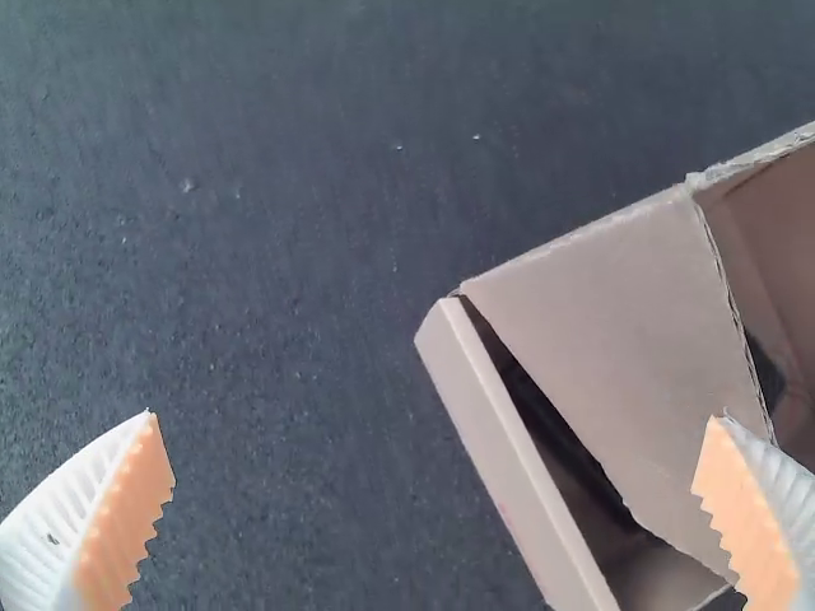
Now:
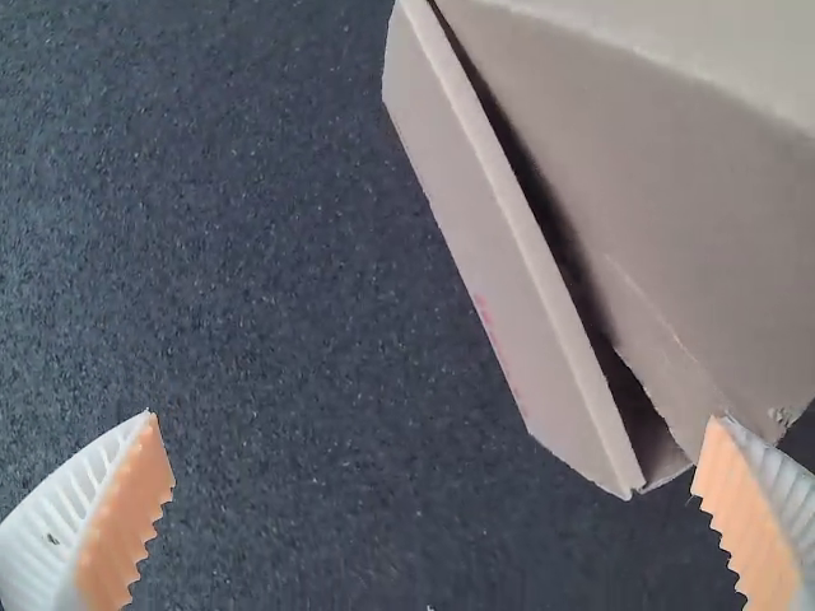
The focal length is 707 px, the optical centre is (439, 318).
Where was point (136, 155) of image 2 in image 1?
[212, 370]
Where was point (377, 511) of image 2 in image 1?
out of view
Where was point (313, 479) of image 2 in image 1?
out of view
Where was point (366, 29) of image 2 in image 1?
[410, 275]
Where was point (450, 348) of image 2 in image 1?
[471, 546]
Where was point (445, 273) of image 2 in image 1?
[469, 487]
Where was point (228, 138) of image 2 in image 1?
[293, 365]
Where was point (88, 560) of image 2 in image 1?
on the gripper
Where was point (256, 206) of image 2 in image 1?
[317, 426]
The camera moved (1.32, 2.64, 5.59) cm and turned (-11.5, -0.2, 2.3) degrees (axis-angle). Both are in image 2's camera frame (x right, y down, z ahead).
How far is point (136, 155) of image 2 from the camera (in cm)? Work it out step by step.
Match in image 1: (212, 370)
Lens distortion: too large to triangulate
Estimated depth ~ 21.8 cm
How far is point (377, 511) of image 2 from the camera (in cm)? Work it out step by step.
Match in image 1: out of view, so can't triangulate
Estimated depth ~ 23.0 cm
